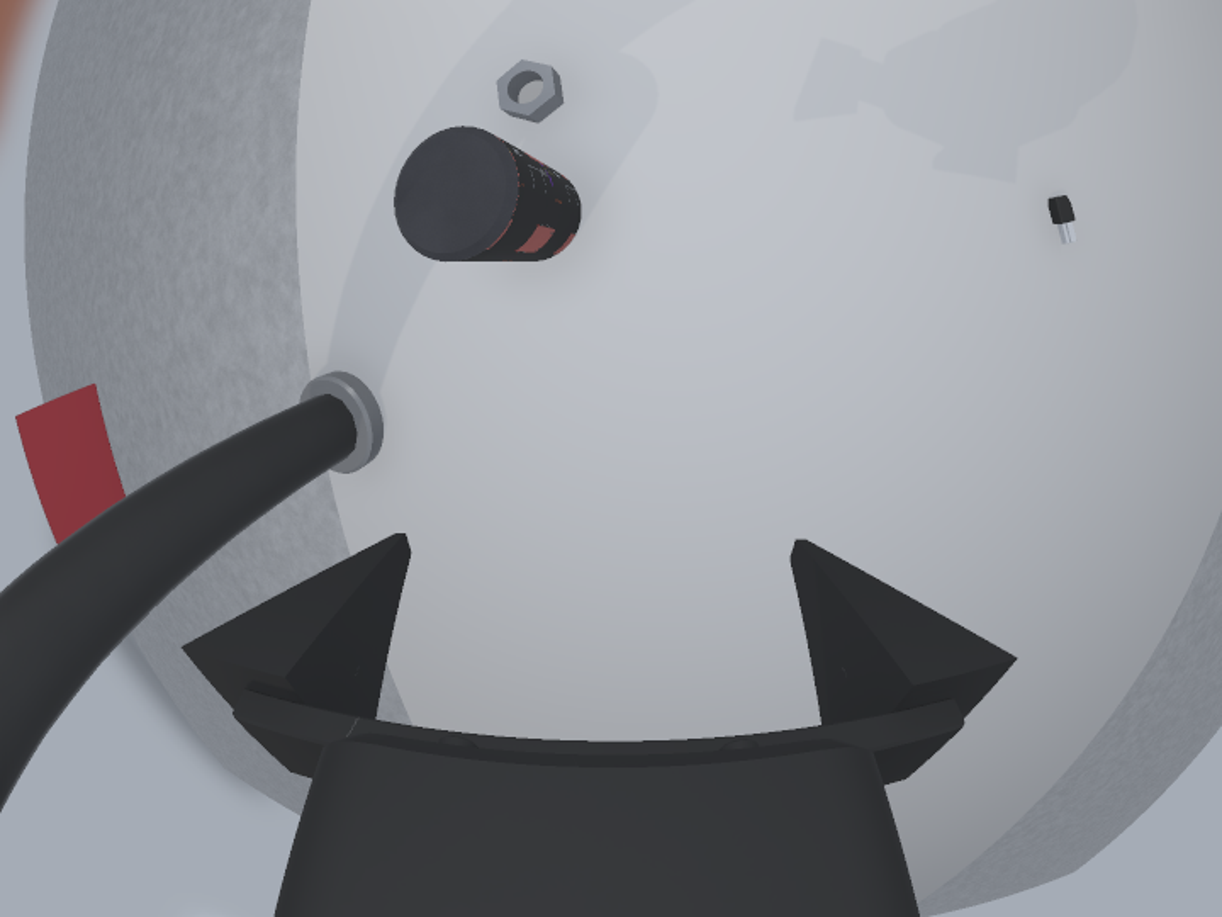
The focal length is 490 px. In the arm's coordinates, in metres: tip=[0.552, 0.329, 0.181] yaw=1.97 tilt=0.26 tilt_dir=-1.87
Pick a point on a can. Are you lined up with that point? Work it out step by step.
Can: pixel (482, 201)
Where the gripper would land: (673, 358)
Error right in the picture ≈ -0.078 m
Error up in the picture ≈ 0.090 m
Picture right, in the arm's axes = (cos(yaw), sin(yaw)) = (cos(1.97), sin(1.97)) = (-0.389, 0.921)
Picture up, in the arm's axes = (-sin(yaw), cos(yaw)) = (-0.921, -0.389)
Move = error right · picture right + error up · picture up = -0.078 · (-0.389, 0.921) + 0.090 · (-0.921, -0.389) = (-0.053, -0.107) m
Target = tip + move = (0.552, 0.329) + (-0.053, -0.107) = (0.499, 0.222) m
Distance to move = √((-0.053)² + (-0.107)²) = 0.119 m
Lined up (within 0.02 m)? 0.119 ≥ 0.02, so no
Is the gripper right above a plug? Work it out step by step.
Plug: pixel (1063, 218)
Where the gripper would land: (673, 358)
Error right in the picture ≈ 0.282 m
Error up in the picture ≈ 0.145 m
Picture right, in the arm's axes = (cos(yaw), sin(yaw)) = (cos(1.97), sin(1.97)) = (-0.389, 0.921)
Picture up, in the arm's axes = (-sin(yaw), cos(yaw)) = (-0.921, -0.389)
Move = error right · picture right + error up · picture up = 0.282 · (-0.389, 0.921) + 0.145 · (-0.921, -0.389) = (-0.243, 0.203) m
Target = tip + move = (0.552, 0.329) + (-0.243, 0.203) = (0.309, 0.532) m
Distance to move = √((-0.243)² + 0.203²) = 0.317 m
Lined up (within 0.02 m)? 0.317 ≥ 0.02, so no
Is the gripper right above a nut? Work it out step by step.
Nut: pixel (523, 78)
Where the gripper would land: (673, 358)
Error right in the picture ≈ -0.105 m
Error up in the picture ≈ 0.196 m
Picture right, in the arm's axes = (cos(yaw), sin(yaw)) = (cos(1.97), sin(1.97)) = (-0.389, 0.921)
Picture up, in the arm's axes = (-sin(yaw), cos(yaw)) = (-0.921, -0.389)
Move = error right · picture right + error up · picture up = -0.105 · (-0.389, 0.921) + 0.196 · (-0.921, -0.389) = (-0.140, -0.173) m
Target = tip + move = (0.552, 0.329) + (-0.140, -0.173) = (0.412, 0.156) m
Distance to move = √((-0.140)² + (-0.173)²) = 0.223 m
Lined up (within 0.02 m)? 0.223 ≥ 0.02, so no
